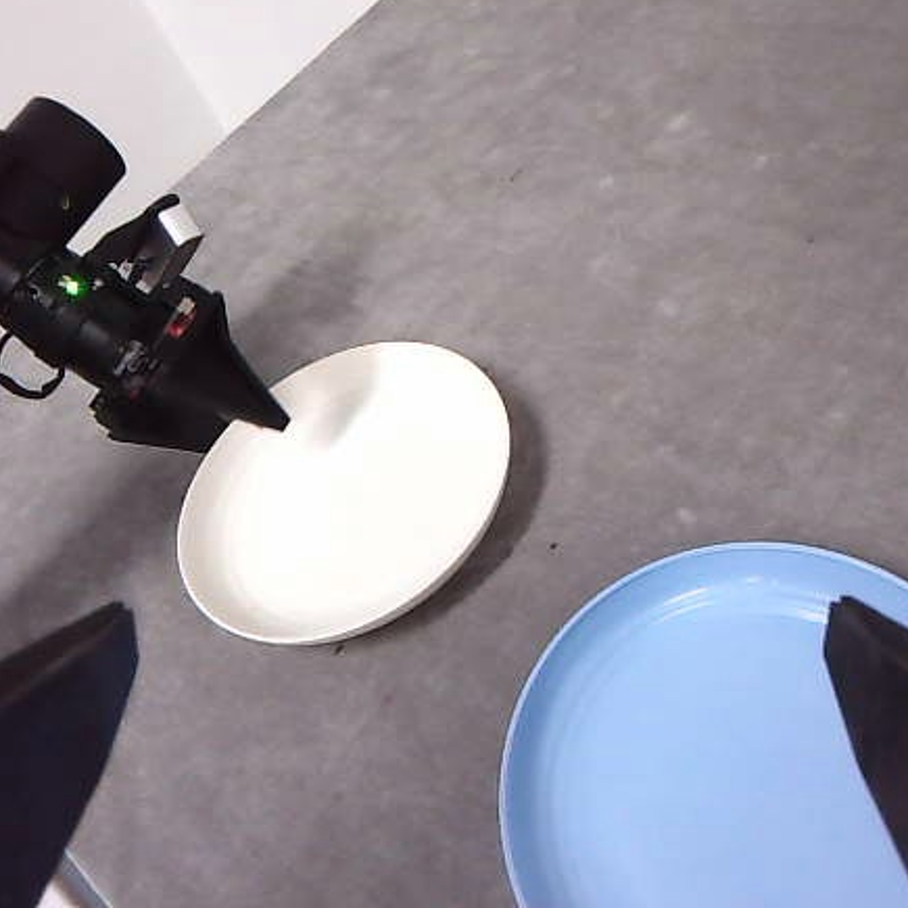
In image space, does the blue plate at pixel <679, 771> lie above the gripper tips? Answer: No.
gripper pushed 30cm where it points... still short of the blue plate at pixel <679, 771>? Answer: No.
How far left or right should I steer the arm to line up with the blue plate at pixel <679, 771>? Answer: Close to 8.0cm right.
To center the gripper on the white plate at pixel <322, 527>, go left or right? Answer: I'm going with left.
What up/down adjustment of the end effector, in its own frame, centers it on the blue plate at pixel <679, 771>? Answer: Move the gripper 20.4cm down.
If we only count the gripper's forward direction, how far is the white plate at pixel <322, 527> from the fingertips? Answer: 36.8cm.
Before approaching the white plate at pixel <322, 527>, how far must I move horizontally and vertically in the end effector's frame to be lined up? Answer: It's 9.0cm left and 18.6cm down.
